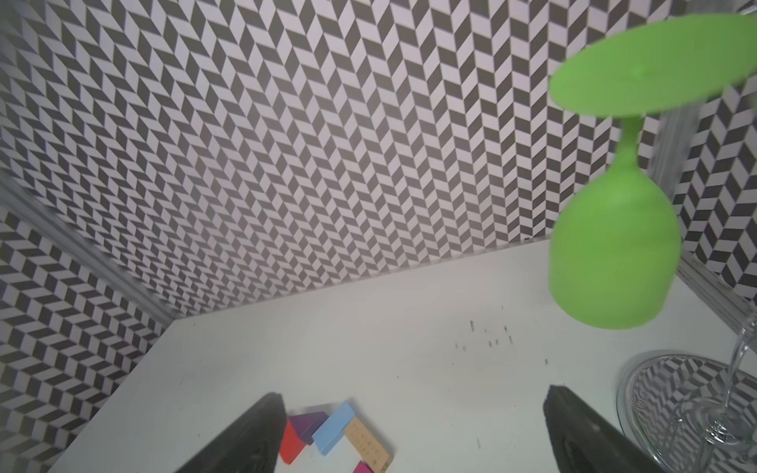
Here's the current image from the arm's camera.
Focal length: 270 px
Along the camera's viewing axis, the wooden block located at [371, 450] is 32.2 cm out.
To center on the wooden block located at [371, 450], the arm must translate left.
The up/down offset of the wooden block located at [371, 450] from the tool axis, in the gripper's own frame, is 26.9 cm down.
